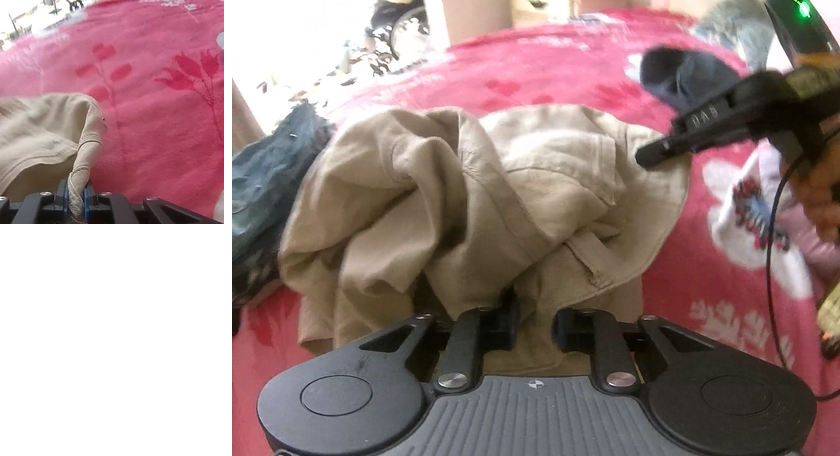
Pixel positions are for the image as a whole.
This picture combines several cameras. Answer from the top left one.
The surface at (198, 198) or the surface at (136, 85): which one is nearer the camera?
The surface at (198, 198).
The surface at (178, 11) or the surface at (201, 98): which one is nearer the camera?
The surface at (201, 98).
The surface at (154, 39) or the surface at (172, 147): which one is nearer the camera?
The surface at (172, 147).
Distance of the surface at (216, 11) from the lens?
About 44.2 centimeters.
